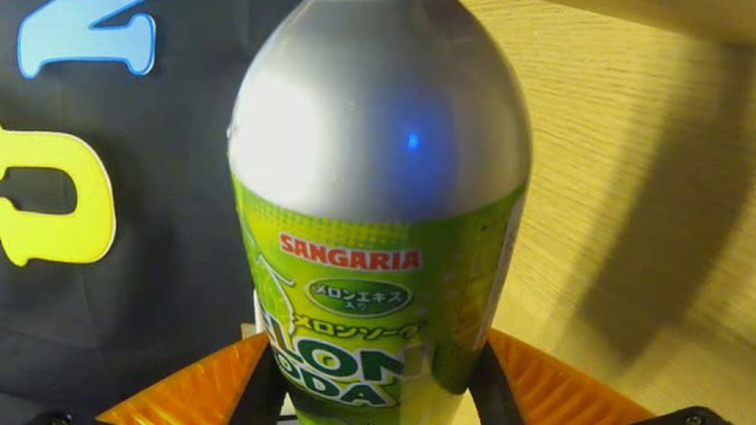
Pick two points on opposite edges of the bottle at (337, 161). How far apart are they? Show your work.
Physical size ~ 5.7 cm
Endpoints: (233, 181), (529, 127)
Apparent size = sqrt((529 - 233)**2 + (181 - 127)**2) = 301 px
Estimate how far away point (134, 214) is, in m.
0.689
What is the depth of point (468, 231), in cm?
7.8
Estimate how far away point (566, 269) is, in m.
0.199
